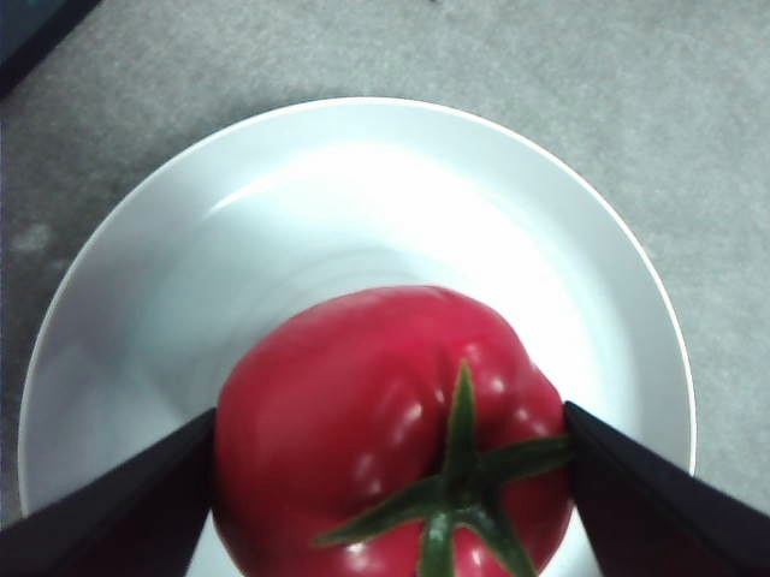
- fingertips to the shallow white plate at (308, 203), forward component along the gripper's pointing direction only?
(1) 1.1in (2) 2.5in
- 2
- Looking at the image, how far left or right of the fingertips is the shallow white plate?
(1) left: 1.1in (2) right: 1.1in
- 1
- how far left-right is the tomato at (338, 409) relative to the hand
Use inches.
- Left: 0.4in.
